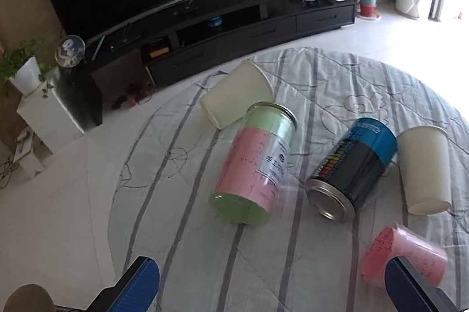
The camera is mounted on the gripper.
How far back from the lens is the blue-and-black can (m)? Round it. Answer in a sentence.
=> The depth of the blue-and-black can is 0.26 m.
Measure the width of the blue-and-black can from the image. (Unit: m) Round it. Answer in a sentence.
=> In reality, the blue-and-black can is 0.06 m wide.
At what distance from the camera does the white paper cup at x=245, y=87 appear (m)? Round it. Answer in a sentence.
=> Measured from the camera, the white paper cup at x=245, y=87 is 0.35 m away.
